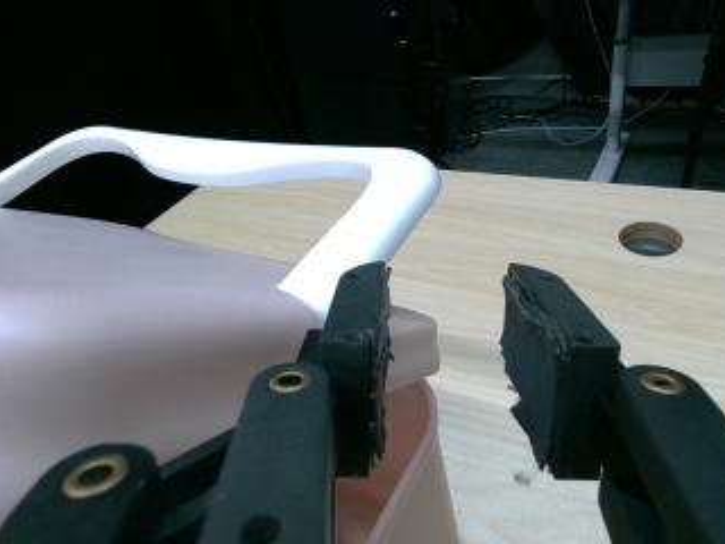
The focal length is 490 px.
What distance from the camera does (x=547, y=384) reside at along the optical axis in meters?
0.078

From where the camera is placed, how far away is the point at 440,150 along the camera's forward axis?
178.2cm

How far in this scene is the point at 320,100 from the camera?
1.577 meters

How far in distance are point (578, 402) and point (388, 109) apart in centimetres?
155.4

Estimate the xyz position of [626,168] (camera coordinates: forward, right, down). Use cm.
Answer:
(154.2, 86.4, -33.8)

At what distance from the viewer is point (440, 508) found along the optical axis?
0.648 ft

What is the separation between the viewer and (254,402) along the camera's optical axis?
0.220 feet

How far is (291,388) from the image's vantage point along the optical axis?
0.070 meters

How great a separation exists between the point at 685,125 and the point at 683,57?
424mm

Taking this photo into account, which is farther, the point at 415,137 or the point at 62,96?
the point at 415,137

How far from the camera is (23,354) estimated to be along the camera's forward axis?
10.1 cm

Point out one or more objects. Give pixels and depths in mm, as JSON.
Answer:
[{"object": "handle", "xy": [263, 164], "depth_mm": 222}]

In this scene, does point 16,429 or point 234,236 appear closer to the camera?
point 16,429

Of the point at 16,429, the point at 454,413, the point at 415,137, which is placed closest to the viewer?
the point at 16,429

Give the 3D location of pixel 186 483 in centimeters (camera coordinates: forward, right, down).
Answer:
(6.8, -2.3, 2.8)

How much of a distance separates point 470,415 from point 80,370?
0.255 m

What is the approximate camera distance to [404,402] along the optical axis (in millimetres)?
201

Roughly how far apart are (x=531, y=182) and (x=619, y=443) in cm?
47.8
